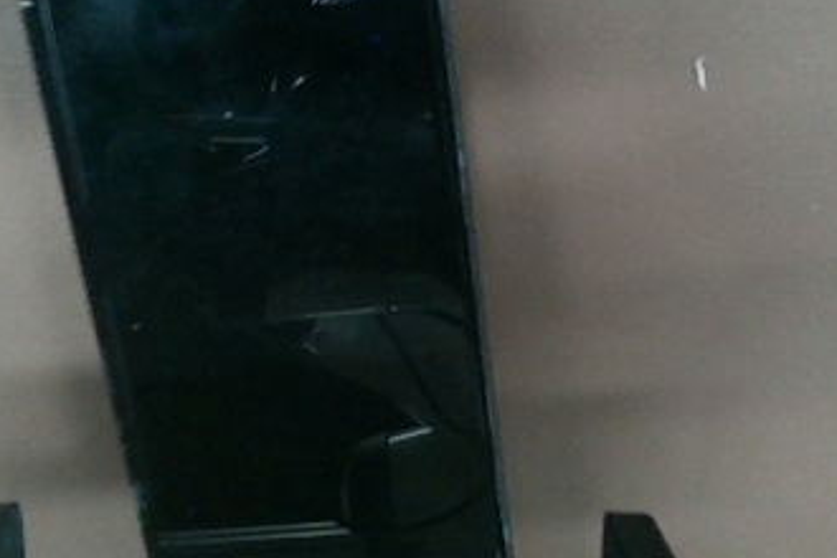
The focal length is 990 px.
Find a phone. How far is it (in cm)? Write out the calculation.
Location: (259, 300)
Opposite edges: (103, 345), (478, 301)
Apparent size = sqrt((478 - 103)**2 + (345 - 301)**2) = 378 px
Actual size ~ 6.6 cm
Depth = focal length * actual size / apparent size = 990 * 6.6 / 378 = 17.3 cm
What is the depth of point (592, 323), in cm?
19.1
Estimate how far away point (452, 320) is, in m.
0.172
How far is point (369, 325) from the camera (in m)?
0.172
